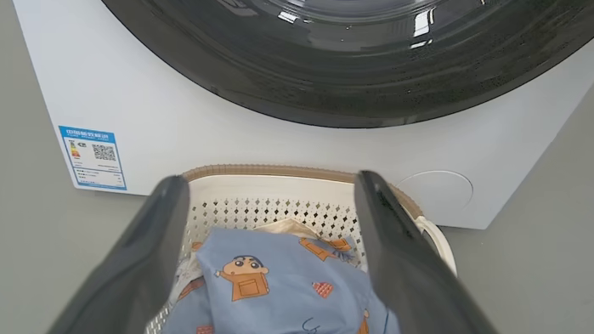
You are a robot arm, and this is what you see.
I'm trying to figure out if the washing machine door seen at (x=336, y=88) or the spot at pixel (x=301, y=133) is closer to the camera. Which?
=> washing machine door seen at (x=336, y=88)
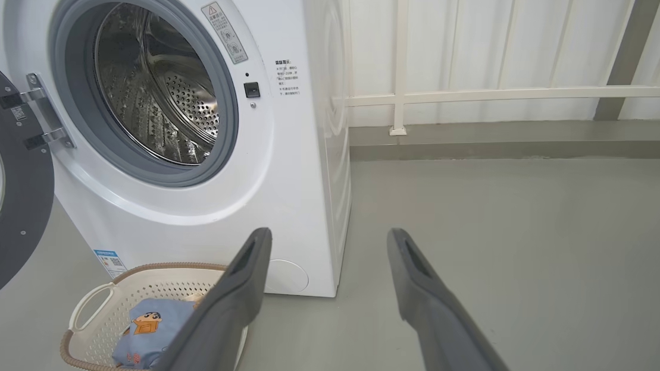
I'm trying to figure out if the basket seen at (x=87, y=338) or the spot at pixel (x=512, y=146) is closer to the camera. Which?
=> basket seen at (x=87, y=338)
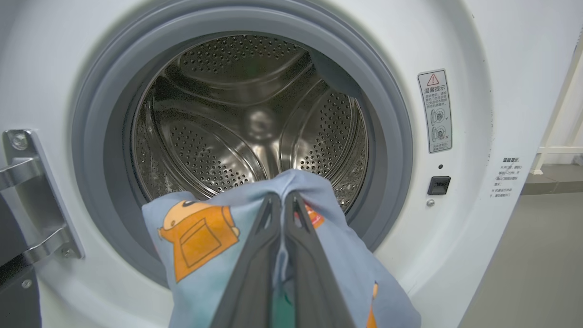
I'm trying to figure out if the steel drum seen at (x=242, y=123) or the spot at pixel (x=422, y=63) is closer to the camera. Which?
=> spot at pixel (x=422, y=63)
